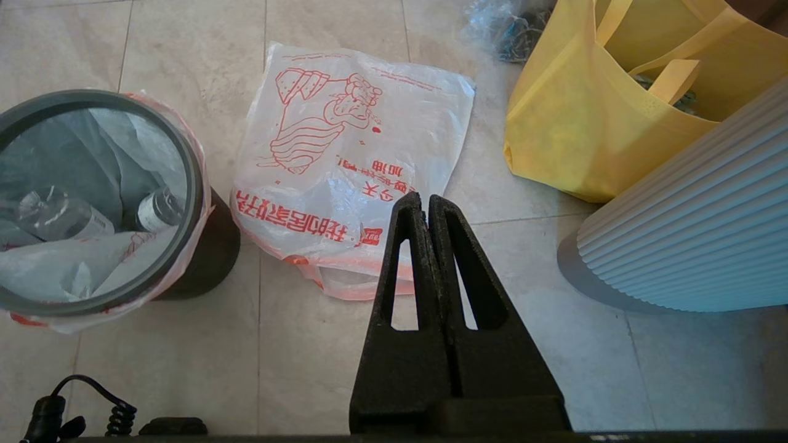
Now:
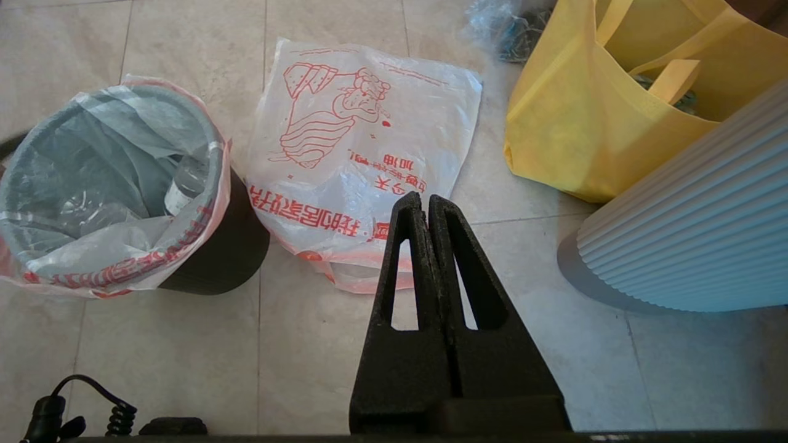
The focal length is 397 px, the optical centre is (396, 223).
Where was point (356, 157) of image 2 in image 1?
[344, 163]
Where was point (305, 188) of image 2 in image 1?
[292, 194]
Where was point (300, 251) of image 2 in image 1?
[287, 256]
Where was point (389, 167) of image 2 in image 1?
[378, 173]
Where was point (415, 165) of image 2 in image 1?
[405, 171]
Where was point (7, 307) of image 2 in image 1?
out of view
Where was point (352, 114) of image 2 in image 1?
[342, 120]
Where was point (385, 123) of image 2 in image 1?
[375, 129]
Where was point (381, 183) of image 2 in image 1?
[369, 189]
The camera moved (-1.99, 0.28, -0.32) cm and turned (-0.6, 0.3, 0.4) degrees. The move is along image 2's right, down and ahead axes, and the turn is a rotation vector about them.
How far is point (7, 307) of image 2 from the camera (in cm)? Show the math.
Same point in image 1: out of view, so can't triangulate
Depth by eye ≈ 63.0 cm
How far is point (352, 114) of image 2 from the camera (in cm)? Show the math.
Same point in image 1: (342, 120)
Lens distortion: small
Without the rotation = (342, 120) rotated by (0.6, -0.3, -0.4) degrees = (339, 116)
Shift in x = 339 - 352 = -13 px
Pixels from centre = 339 - 396 = -57 px
Depth = (focal length × move right - pixels from centre × move ahead) / shift = (397 × (-1.99) - (-57) × (-0.32)) / (-13) = (-790.03 - 18.24) / (-13) = -808.27 / (-13) = 62.2 cm
